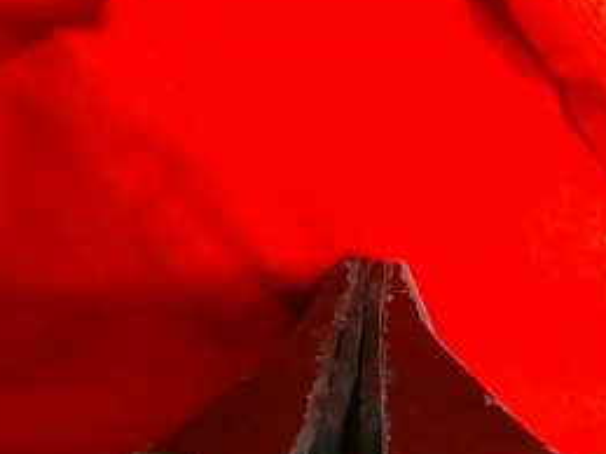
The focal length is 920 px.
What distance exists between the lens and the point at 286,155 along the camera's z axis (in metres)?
0.135

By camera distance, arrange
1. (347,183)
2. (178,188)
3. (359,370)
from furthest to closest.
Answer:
(347,183) → (178,188) → (359,370)

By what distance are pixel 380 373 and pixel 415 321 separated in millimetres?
17

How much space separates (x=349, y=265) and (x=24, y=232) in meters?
0.048

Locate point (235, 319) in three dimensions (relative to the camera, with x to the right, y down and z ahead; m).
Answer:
(-0.009, 0.013, 0.133)

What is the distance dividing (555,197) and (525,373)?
3.4cm

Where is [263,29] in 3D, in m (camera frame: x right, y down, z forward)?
(-0.006, -0.028, 0.129)

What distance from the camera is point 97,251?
0.120 meters

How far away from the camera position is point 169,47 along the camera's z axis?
0.120 metres

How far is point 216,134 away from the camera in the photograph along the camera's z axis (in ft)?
0.411

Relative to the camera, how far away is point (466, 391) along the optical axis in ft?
0.306

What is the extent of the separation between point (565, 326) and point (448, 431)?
0.101m

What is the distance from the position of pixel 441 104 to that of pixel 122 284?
0.060 meters

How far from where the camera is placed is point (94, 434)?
4.86 inches

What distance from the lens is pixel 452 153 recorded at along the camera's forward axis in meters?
0.155

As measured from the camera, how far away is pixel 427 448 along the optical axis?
7.9 cm

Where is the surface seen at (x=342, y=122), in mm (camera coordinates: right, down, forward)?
(6, -16, 141)

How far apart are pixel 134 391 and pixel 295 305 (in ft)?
0.085

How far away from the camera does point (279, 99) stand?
0.134 metres

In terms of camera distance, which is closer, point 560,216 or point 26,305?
point 26,305

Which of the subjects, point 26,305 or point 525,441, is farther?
point 26,305

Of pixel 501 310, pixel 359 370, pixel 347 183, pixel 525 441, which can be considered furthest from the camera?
pixel 501 310

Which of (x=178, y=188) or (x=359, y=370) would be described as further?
(x=178, y=188)
